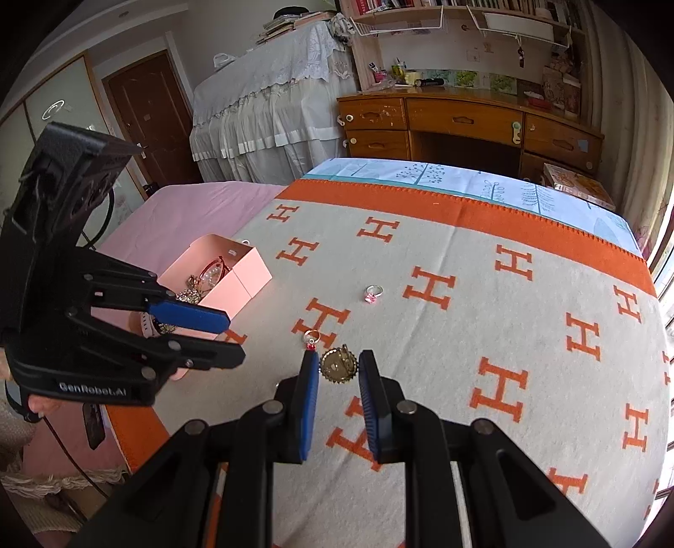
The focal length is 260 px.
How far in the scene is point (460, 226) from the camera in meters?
0.291

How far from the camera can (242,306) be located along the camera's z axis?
283 mm

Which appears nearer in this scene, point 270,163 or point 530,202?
point 530,202

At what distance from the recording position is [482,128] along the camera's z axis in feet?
2.399

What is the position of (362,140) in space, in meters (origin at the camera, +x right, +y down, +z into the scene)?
(0.119, -0.728, 1.099)

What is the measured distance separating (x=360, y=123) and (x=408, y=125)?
9.30 inches

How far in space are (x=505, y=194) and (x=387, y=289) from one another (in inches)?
10.76

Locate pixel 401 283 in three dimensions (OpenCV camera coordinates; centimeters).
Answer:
(6.4, -0.8, 25.4)

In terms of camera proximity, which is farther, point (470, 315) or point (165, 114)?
point (165, 114)

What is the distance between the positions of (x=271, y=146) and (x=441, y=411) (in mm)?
1528

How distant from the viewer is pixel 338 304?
0.837 ft

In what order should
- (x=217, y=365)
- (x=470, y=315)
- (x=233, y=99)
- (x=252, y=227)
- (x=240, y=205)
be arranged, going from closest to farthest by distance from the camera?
(x=217, y=365) < (x=470, y=315) < (x=252, y=227) < (x=240, y=205) < (x=233, y=99)

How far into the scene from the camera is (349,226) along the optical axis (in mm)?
338

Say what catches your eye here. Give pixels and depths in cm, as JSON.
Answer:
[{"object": "round gold brooch", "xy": [338, 366], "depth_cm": 12.5}]

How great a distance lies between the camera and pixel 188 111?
2.219 meters

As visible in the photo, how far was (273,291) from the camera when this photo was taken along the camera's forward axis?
289mm

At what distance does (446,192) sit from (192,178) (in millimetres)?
3303

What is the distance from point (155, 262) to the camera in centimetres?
70.7
